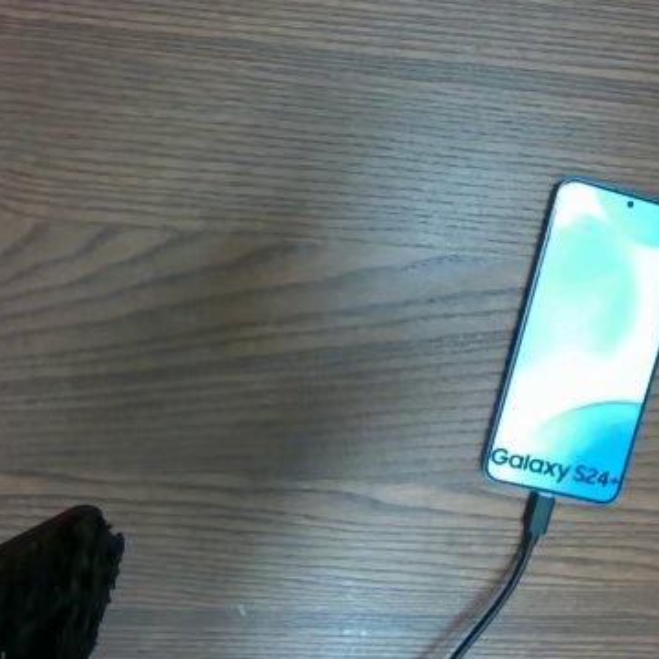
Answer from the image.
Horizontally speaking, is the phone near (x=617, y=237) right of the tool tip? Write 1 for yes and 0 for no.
1

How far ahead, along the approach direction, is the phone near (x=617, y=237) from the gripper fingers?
8.6in

